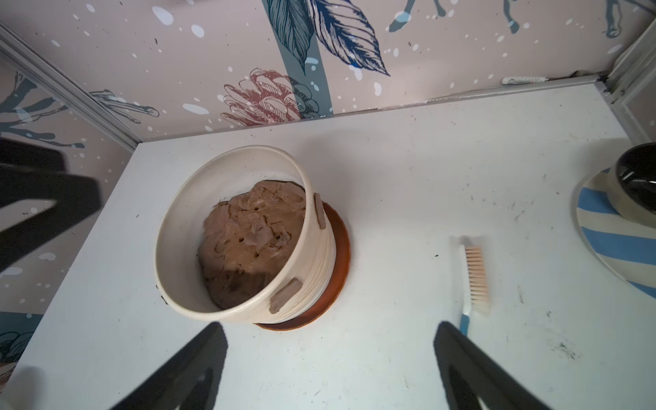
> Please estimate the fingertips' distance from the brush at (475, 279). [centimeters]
About 29.4 centimeters straight-line.
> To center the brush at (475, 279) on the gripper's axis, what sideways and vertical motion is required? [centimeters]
Aligning the claw with the brush at (475, 279) in the end effector's frame takes 19.4 centimeters to the right and 13.7 centimeters down.
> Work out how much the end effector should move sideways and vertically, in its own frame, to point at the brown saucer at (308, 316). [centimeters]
Move the gripper 3.2 centimeters to the left and 20.3 centimeters down.
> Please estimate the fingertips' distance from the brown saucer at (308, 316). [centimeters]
About 26.6 centimeters straight-line.
